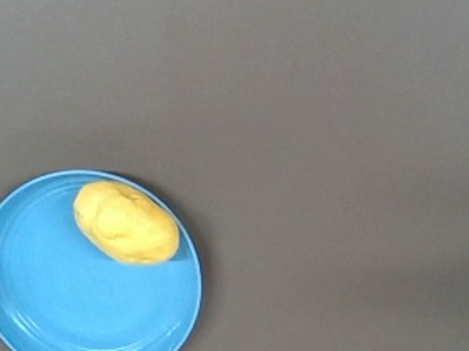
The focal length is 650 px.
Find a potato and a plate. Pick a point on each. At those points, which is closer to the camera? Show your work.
Potato: pixel (127, 223), depth ≈ 50.4 cm
Plate: pixel (87, 330), depth ≈ 58.4 cm
Comparison: 50.4 < 58.4
Closer: potato
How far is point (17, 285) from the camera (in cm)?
57.5
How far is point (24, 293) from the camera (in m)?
0.577
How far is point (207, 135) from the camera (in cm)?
54.0
